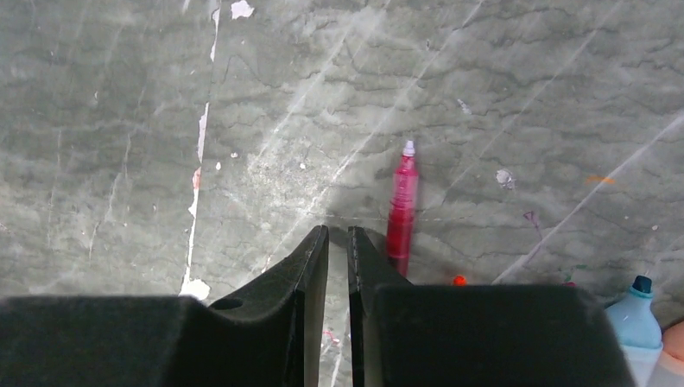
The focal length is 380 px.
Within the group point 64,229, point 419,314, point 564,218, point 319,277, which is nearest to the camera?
point 419,314

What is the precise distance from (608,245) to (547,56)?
7.3cm

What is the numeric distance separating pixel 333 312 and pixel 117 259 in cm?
10.9

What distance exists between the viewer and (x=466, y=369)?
1.18 inches

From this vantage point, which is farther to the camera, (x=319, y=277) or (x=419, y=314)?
(x=319, y=277)

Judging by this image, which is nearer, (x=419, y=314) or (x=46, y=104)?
(x=419, y=314)

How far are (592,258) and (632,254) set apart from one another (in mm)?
13

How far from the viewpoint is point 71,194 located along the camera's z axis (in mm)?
177

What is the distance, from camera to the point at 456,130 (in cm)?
13.2

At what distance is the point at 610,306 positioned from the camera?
137 millimetres

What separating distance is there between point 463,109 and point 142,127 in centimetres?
12.8

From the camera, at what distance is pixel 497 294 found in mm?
34

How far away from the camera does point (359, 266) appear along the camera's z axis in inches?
3.87

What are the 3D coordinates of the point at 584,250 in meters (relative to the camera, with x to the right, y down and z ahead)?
(0.090, 0.021, 0.136)

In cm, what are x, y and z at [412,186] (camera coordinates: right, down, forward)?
(2.7, -0.3, 14.1)

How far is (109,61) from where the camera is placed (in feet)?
0.493

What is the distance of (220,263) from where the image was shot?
0.172 m

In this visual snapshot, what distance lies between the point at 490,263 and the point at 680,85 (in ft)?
0.278

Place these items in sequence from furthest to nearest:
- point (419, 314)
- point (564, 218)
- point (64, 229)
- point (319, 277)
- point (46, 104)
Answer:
1. point (64, 229)
2. point (46, 104)
3. point (564, 218)
4. point (319, 277)
5. point (419, 314)

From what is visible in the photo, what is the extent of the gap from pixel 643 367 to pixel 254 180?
0.536 feet

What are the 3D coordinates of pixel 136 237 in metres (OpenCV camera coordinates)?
(-0.096, 0.020, 0.177)

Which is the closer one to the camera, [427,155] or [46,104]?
[427,155]

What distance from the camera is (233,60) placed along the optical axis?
140 mm
